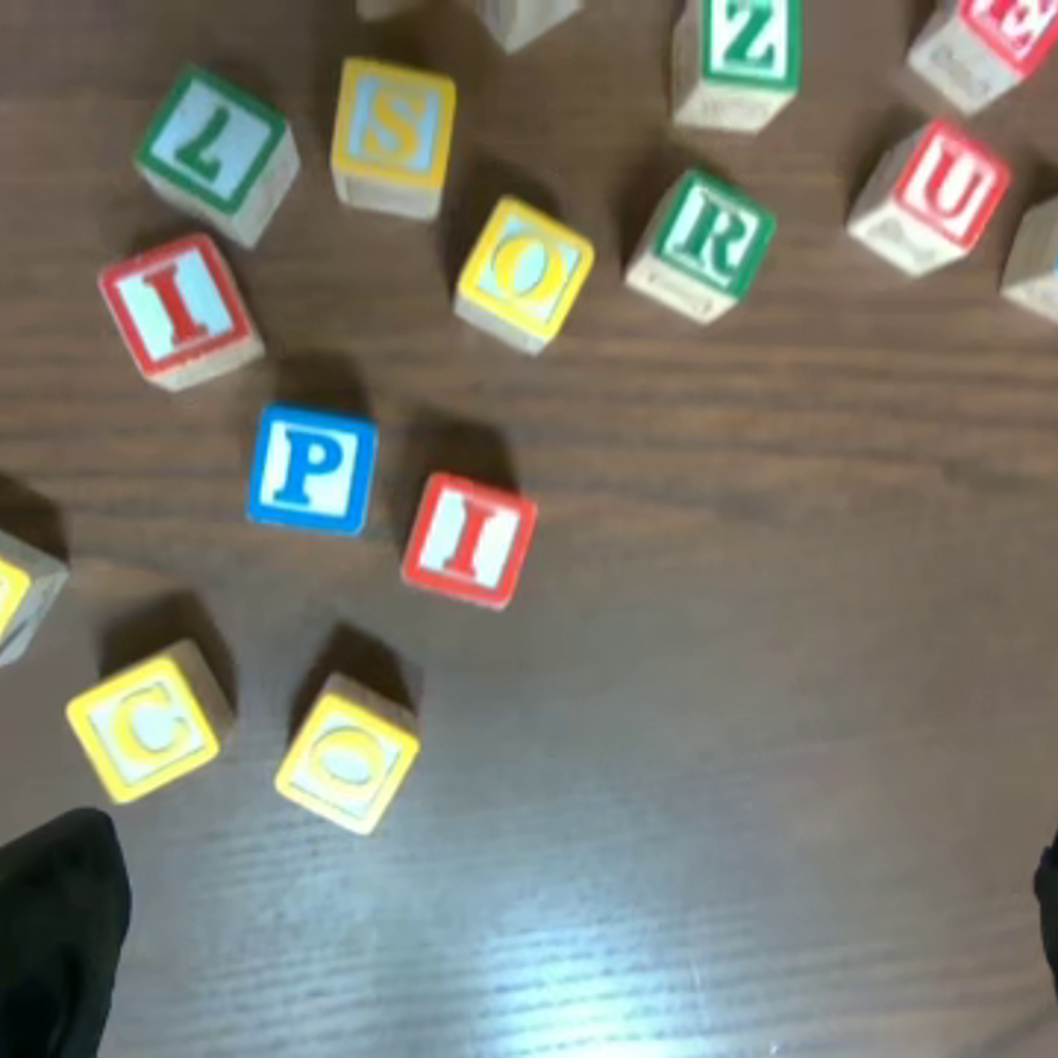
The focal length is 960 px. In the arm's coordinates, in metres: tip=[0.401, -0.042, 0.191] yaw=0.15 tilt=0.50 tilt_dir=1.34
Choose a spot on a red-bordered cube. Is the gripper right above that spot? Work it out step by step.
Red-bordered cube: at (471, 533)
Where the gripper would land: (442, 642)
Gap right in the image ≈ 0.006 m
Gap up in the image ≈ 0.032 m
Image right, in the arm's axes = (cos(yaw), sin(yaw)) = (cos(0.15), sin(0.15)) = (0.989, 0.149)
Image up, in the arm's axes = (-sin(yaw), cos(yaw)) = (-0.149, 0.989)
Move = gap right * image right + gap up * image up = 0.006 * (0.989, 0.149) + 0.032 * (-0.149, 0.989) = (0.001, 0.033) m
Target = tip + move = (0.401, -0.042) + (0.001, 0.033) = (0.402, -0.009) m
Length of the move = sqrt(0.001^2 + 0.033^2) = 0.033 m
Lined up (within 0.02 m)? 0.033 >= 0.02, so no
